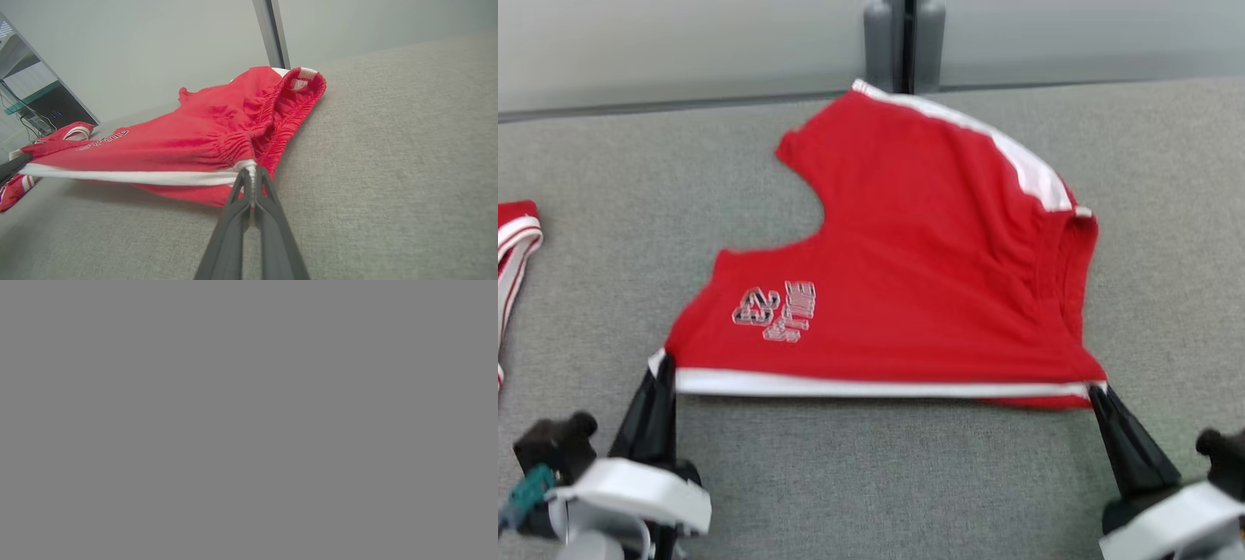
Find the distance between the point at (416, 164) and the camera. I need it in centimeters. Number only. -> 13.0
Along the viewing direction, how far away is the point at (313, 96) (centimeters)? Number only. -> 21.3
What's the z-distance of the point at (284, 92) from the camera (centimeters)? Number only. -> 21.2
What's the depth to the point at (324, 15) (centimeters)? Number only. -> 52.6
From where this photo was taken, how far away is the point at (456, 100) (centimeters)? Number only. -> 15.8
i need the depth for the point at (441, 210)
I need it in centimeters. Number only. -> 10.6
